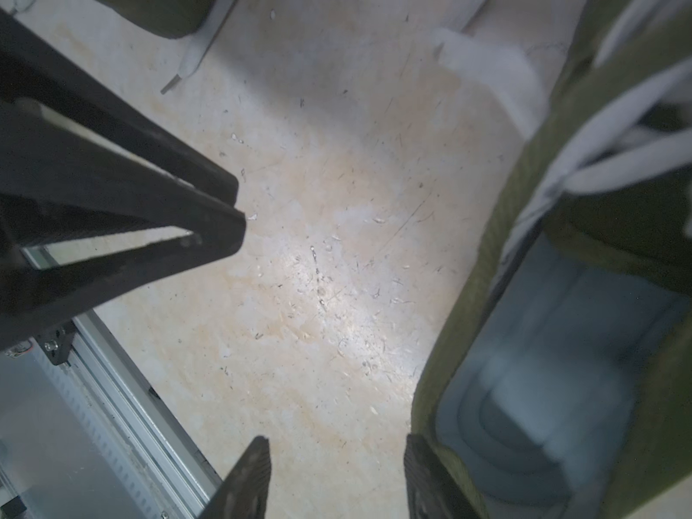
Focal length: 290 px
Could you figure out which of the grey insole @ x=549, y=381 and the spot at pixel x=32, y=479 is farther away?
(A) the grey insole @ x=549, y=381
(B) the spot at pixel x=32, y=479
(B)
Could you figure out which of the spot at pixel x=328, y=286 and the spot at pixel x=20, y=55 is farther away?
(A) the spot at pixel x=328, y=286
(B) the spot at pixel x=20, y=55
(A)
Could you figure out which of the spot at pixel x=551, y=76 and the spot at pixel x=345, y=427 is farther away?
(A) the spot at pixel x=551, y=76
(B) the spot at pixel x=345, y=427
(B)
I'd like the distance from the camera to the spot at pixel x=327, y=248.
(A) 11 in
(B) 7 in
(C) 16 in
(B)
